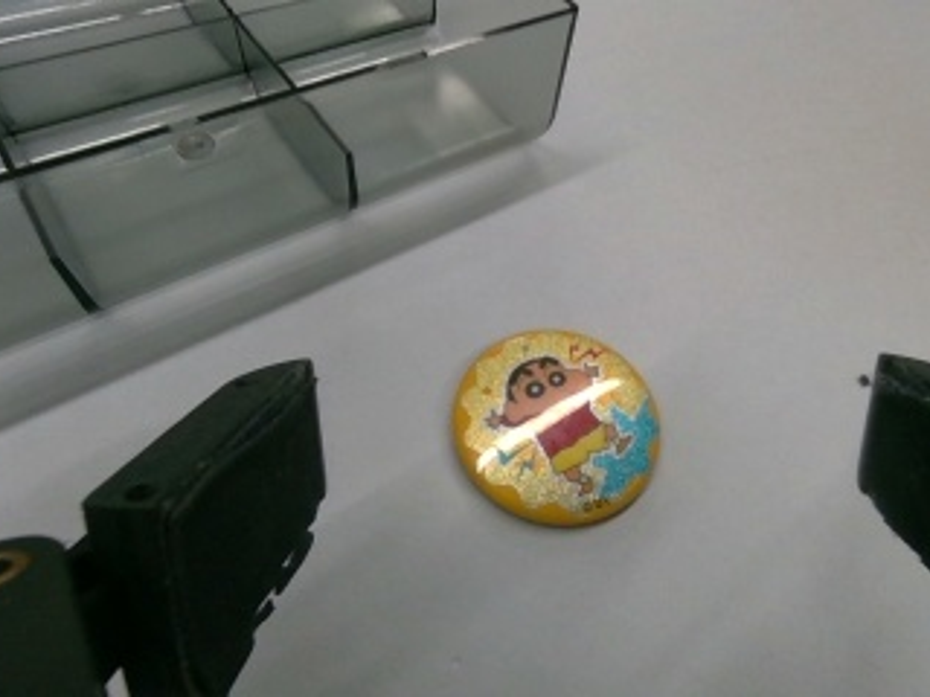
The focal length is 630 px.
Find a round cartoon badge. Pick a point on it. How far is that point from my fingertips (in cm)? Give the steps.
Where the fingertips would meet: pixel (580, 390), depth ≈ 11.4 cm
Round cartoon badge: pixel (553, 405), depth ≈ 13.3 cm
Forward = object depth - fingertip depth = 13.3 - 11.4 = 1.9 cm
Right of the fingertips ≈ -0.4 cm
Down from the fingertips ≈ 0.4 cm
Straight-line distance = √(forward² + right² + down²) = √(1.9² + (-0.4)² + 0.4²) = 2.0 cm
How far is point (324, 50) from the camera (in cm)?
18.1
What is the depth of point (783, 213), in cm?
18.5
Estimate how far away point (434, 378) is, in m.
0.140
